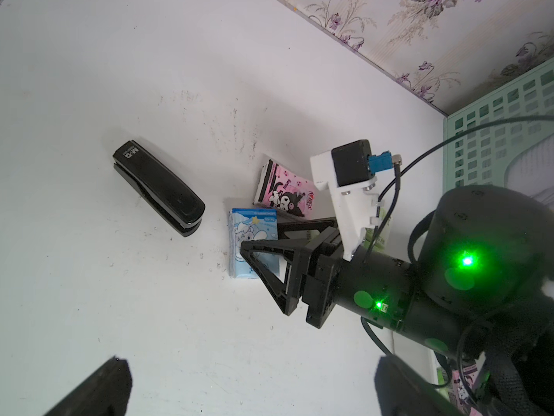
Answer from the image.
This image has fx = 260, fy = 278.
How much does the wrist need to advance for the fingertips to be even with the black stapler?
The approach depth from the fingertips to the black stapler is about 7.0 inches.
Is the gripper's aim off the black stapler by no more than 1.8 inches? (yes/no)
No
